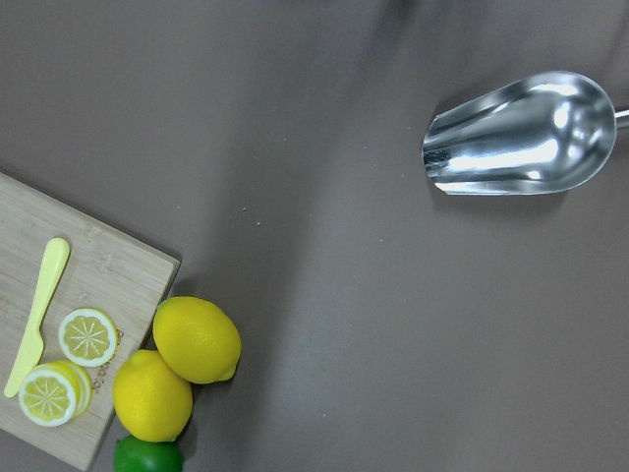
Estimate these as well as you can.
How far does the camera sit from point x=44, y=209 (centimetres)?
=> 43.7 cm
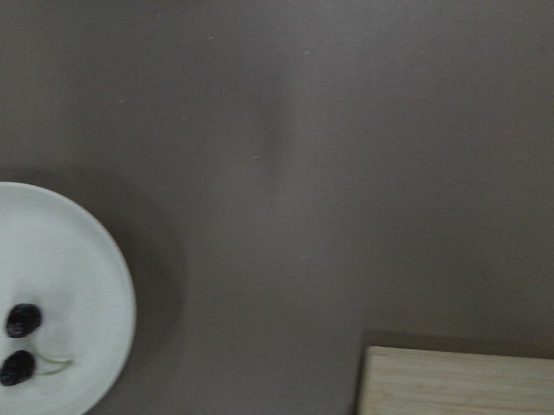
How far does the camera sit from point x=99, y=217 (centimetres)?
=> 34.4 cm
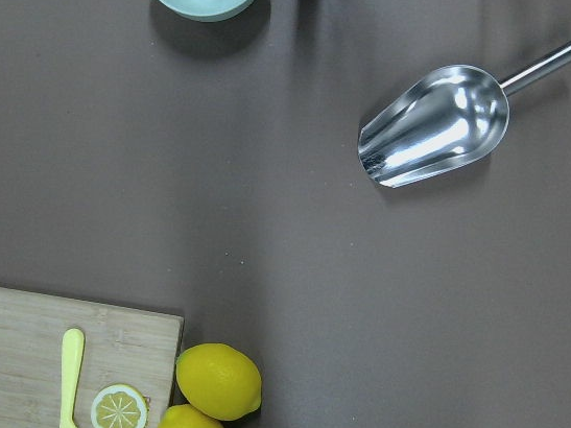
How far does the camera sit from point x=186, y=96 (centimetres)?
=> 52.8 cm
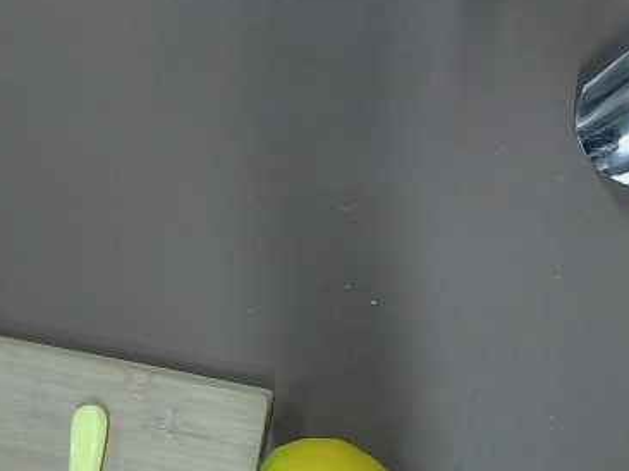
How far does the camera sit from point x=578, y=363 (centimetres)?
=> 49.0 cm
